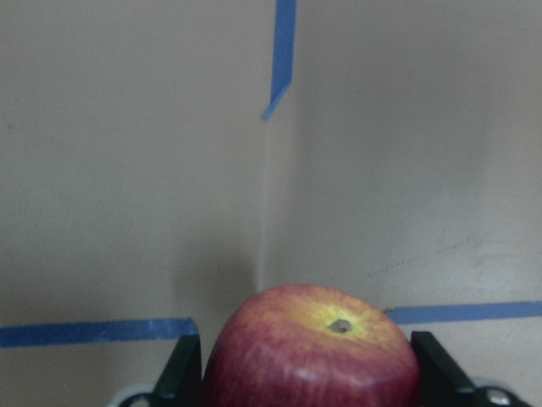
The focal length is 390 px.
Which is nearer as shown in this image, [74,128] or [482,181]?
[74,128]

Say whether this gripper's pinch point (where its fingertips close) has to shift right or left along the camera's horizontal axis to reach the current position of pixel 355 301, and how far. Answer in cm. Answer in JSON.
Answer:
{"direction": "right", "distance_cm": 2.3}

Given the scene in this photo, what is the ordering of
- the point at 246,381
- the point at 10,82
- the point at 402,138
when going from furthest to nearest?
the point at 402,138, the point at 10,82, the point at 246,381

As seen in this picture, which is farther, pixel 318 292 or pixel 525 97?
pixel 525 97

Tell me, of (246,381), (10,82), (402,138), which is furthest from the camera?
(402,138)

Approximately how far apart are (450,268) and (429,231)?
1.00 inches

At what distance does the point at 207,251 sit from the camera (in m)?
0.187

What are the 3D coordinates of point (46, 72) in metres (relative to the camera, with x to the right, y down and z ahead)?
(-0.096, -0.055, 0.164)

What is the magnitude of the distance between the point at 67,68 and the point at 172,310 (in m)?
0.117

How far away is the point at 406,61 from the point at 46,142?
17.6cm

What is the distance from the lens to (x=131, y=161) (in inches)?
6.90

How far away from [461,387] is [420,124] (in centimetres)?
13.7

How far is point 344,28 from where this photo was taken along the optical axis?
0.193 m

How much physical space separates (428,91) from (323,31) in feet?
0.213

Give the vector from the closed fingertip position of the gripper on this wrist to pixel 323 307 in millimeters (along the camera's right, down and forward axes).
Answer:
(8, -15, 4)

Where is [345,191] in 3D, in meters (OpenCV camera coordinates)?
(0.036, -0.006, 0.201)

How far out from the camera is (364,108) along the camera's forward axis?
0.655 feet

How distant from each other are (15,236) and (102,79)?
7.7cm

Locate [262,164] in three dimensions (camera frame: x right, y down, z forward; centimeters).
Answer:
(-0.6, -1.9, 19.0)

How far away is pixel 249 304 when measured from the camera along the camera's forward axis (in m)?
0.163

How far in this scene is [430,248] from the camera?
216mm

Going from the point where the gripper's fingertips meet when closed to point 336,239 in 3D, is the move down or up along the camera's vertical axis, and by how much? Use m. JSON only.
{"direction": "up", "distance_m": 0.040}

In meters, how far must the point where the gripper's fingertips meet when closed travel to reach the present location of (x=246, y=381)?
0.032

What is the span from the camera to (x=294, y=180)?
19.4 cm

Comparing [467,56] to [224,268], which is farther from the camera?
[467,56]

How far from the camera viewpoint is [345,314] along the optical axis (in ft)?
0.533

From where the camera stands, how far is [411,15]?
0.201 m
